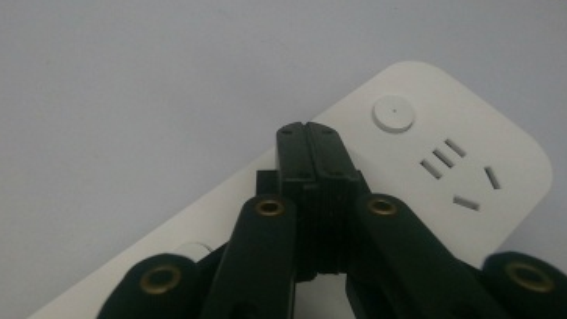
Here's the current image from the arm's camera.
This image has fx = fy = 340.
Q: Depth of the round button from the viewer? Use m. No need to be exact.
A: Roughly 0.12 meters from the viewpoint.
